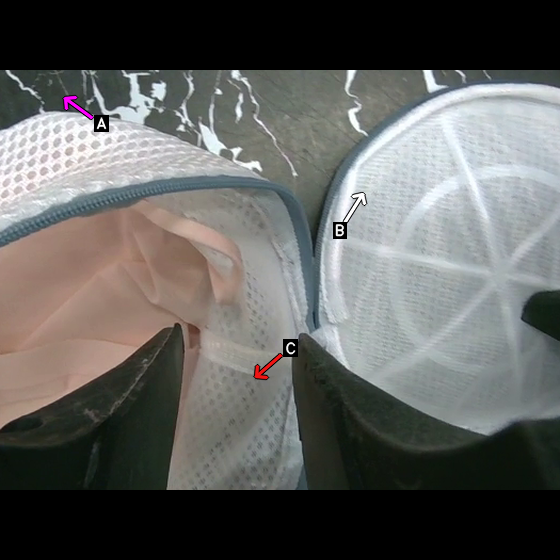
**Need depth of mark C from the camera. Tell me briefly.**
17.1 centimetres from the camera.

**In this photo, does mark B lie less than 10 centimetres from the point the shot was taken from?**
no

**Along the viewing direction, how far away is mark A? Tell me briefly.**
Roughly 19.4 centimetres.

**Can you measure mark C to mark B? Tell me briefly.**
I get 9.2 centimetres.

